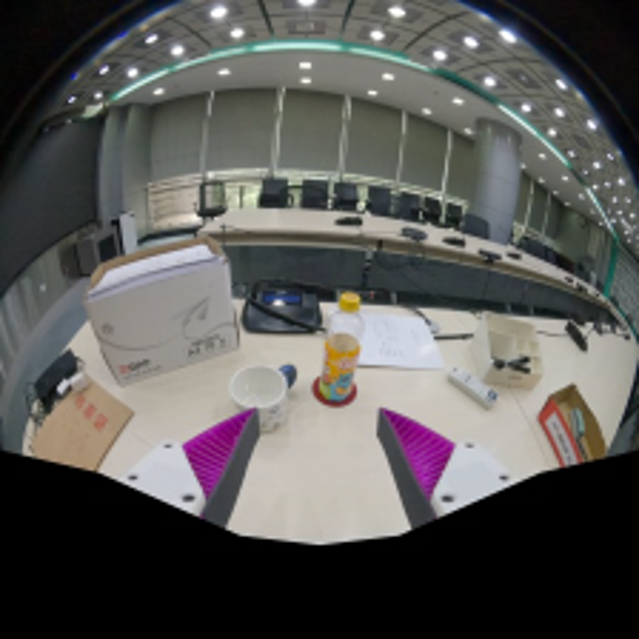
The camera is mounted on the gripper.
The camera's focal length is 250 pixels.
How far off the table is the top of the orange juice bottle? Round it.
8 inches
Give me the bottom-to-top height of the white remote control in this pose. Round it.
1 inch
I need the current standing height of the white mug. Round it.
3 inches
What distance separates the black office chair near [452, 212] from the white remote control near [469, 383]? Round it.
252 inches
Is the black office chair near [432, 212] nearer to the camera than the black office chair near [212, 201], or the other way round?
The black office chair near [212, 201]
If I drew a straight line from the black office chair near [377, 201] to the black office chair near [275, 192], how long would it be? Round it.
82 inches
